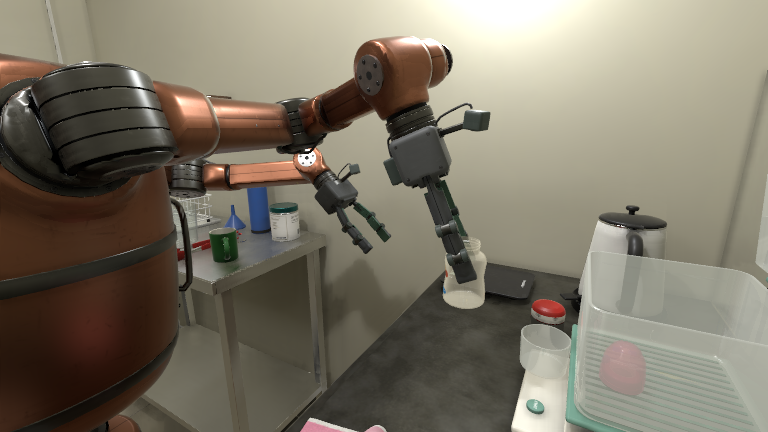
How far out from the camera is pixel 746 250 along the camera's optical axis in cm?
69.0

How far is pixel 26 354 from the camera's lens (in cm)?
37.6

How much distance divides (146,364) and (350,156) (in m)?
0.888

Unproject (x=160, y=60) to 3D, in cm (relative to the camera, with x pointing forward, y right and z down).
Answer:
(166.9, -107.7, -74.9)

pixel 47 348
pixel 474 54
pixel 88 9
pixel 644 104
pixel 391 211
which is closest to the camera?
pixel 47 348

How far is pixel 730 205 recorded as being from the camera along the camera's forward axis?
771 mm

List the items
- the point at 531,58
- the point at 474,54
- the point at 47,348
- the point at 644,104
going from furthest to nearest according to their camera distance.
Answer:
1. the point at 474,54
2. the point at 531,58
3. the point at 644,104
4. the point at 47,348

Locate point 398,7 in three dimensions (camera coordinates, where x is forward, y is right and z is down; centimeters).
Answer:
(104.3, 4.4, -62.8)

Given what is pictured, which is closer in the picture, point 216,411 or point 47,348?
point 47,348

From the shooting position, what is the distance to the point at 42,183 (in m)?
0.356

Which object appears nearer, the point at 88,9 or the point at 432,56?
the point at 432,56

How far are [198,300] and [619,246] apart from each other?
6.684 feet

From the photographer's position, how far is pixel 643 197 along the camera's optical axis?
84.7 cm

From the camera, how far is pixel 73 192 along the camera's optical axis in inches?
14.81

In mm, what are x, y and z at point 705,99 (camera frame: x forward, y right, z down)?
(754, 700, -254)

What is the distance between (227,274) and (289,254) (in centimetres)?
24.4

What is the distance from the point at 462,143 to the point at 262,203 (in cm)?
80.5

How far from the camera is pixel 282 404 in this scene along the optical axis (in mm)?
1387

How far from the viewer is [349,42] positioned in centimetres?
114.9

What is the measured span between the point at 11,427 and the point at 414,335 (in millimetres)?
571

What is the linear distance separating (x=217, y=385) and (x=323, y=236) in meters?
0.816

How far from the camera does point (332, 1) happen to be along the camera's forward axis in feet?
3.764

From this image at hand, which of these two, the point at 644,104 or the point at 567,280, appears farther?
the point at 567,280
